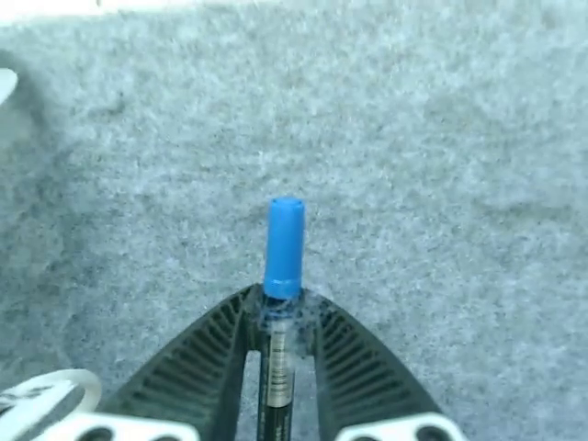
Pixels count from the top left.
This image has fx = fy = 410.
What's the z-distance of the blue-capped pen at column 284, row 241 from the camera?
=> 11.3 cm
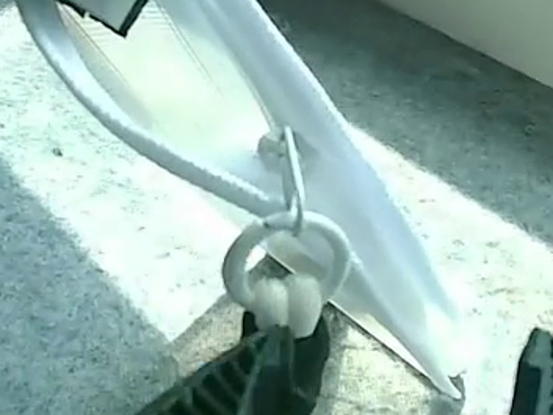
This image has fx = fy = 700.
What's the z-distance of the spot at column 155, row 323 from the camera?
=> 31.7 cm
